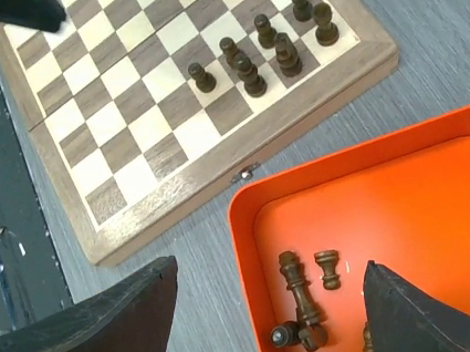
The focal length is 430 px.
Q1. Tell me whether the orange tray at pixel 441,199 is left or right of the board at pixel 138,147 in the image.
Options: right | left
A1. right

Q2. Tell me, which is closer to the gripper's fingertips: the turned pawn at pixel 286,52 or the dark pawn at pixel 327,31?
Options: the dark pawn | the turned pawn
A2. the turned pawn

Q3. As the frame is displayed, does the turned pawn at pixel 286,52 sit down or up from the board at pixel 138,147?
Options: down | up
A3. up

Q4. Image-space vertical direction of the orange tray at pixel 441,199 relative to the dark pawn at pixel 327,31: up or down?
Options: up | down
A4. down

